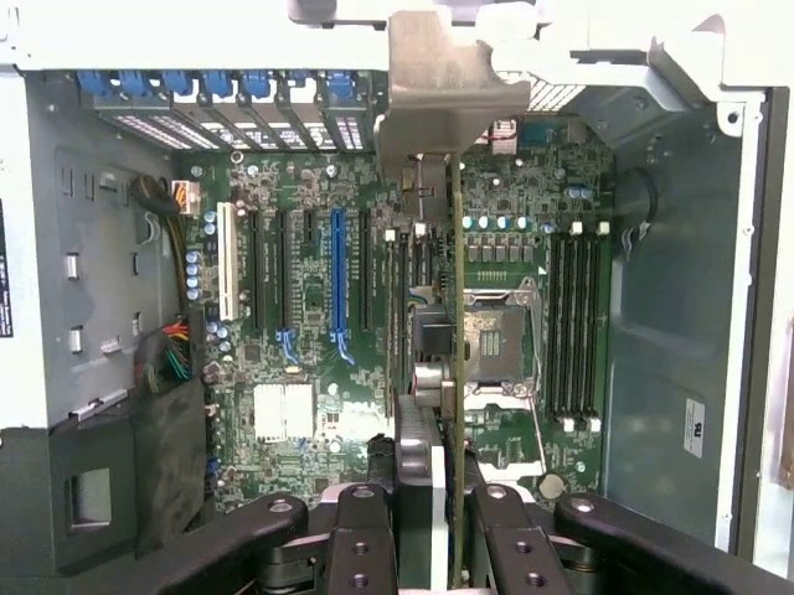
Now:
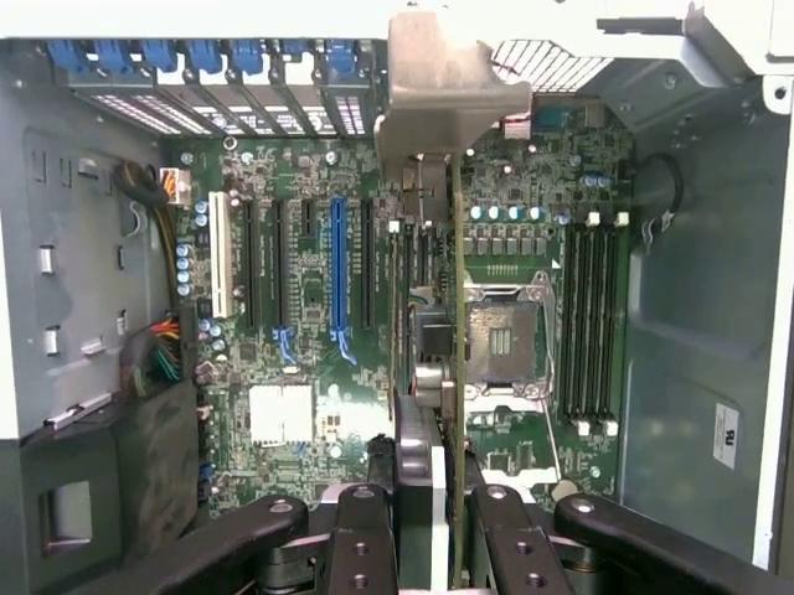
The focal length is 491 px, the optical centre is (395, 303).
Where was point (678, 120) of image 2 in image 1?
[649, 139]
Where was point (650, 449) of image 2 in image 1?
[631, 445]
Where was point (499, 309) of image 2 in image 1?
[489, 312]
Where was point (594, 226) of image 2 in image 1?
[577, 235]
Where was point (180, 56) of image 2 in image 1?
[195, 81]
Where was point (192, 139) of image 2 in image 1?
[202, 153]
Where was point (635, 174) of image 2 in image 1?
[615, 186]
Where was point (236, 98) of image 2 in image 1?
[243, 117]
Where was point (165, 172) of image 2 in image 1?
[177, 185]
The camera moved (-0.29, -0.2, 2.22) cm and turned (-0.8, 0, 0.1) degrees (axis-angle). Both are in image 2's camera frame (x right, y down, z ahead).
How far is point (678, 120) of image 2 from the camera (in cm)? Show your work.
Match in image 1: (649, 139)
Lens distortion: small
With the camera's turn undone = (649, 139) rotated by (0.8, 0, -0.1) degrees = (650, 131)
Shift in x = 650 - 678 = -28 px
Pixels from centre = 650 - 395 = 255 px
Depth = (focal length * move right - pixels from centre * move ahead) / shift = (491 * (-0.29) - 255 * 2.22) / (-28) = (-142.39 - 566.1) / (-28) = -708.49 / (-28) = 25.3 cm
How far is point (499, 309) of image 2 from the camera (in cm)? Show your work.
Match in image 1: (489, 312)
Lens distortion: small
With the camera's turn undone = (489, 312) rotated by (0.8, 0, -0.1) degrees = (489, 305)
Shift in x = 489 - 499 = -10 px
Pixels from centre = 489 - 395 = 94 px
Depth = (focal length * move right - pixels from centre * move ahead) / shift = (491 * (-0.29) - 94 * 2.22) / (-10) = (-142.39 - 208.68) / (-10) = -351.07 / (-10) = 35.1 cm
